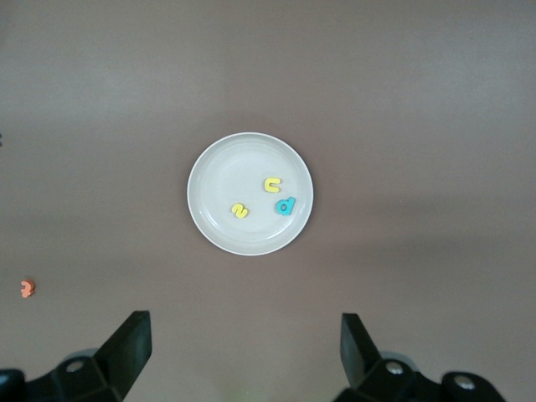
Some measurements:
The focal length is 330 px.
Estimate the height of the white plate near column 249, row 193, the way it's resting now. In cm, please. 1.5cm
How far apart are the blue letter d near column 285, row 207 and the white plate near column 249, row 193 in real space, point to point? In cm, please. 6.2cm
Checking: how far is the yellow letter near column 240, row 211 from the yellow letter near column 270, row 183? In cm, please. 6.6cm
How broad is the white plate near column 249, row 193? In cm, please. 19.9cm
